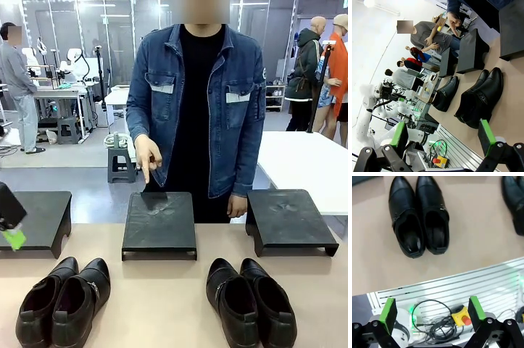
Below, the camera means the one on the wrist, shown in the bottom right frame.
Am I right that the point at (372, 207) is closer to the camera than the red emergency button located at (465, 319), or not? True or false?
True
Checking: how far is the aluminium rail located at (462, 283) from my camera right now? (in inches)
24.4 inches
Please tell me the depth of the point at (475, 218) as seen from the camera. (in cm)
43.4 centimeters
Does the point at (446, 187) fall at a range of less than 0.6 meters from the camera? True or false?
True
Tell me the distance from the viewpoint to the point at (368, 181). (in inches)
13.9 inches
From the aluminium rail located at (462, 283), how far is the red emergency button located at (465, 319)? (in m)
0.174 meters
